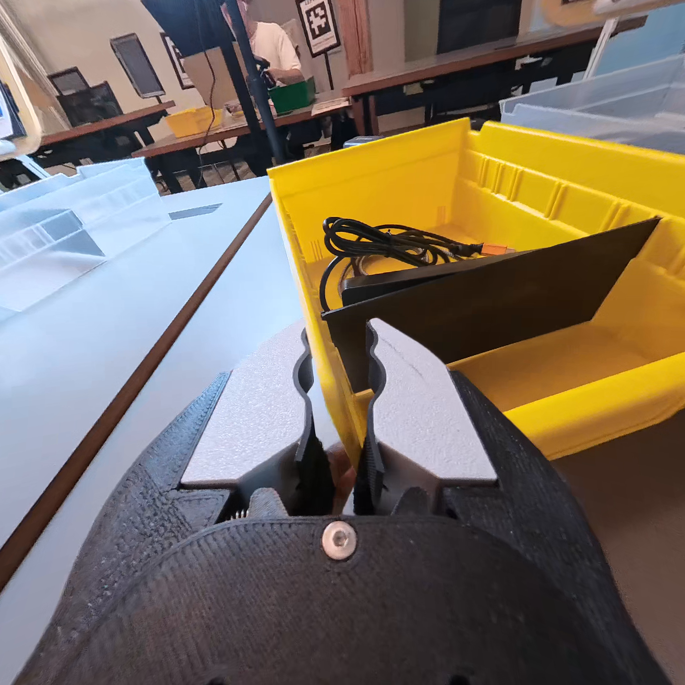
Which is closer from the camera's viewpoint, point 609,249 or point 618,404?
point 618,404

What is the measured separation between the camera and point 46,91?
12.017 ft

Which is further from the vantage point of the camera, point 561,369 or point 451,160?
point 451,160

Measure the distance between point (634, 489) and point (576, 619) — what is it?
0.482ft

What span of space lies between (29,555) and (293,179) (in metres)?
0.337

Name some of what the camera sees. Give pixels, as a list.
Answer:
- braided cable (355,267)
- black hub (392,283)

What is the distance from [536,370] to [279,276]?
0.269m

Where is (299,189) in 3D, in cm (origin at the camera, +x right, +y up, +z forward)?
(-4.4, 15.5, 29.1)

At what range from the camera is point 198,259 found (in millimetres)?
398

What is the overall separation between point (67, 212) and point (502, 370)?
560 millimetres

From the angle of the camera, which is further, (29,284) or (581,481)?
(29,284)

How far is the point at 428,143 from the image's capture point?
0.290 metres

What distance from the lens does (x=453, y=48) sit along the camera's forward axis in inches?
69.52

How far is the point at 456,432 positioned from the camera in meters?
0.073

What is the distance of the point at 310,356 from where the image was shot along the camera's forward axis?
0.108 m

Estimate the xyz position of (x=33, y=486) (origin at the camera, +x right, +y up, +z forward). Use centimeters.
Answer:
(-20.4, -9.5, 19.0)

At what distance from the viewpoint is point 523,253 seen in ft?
0.502

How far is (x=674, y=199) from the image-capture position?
0.496ft
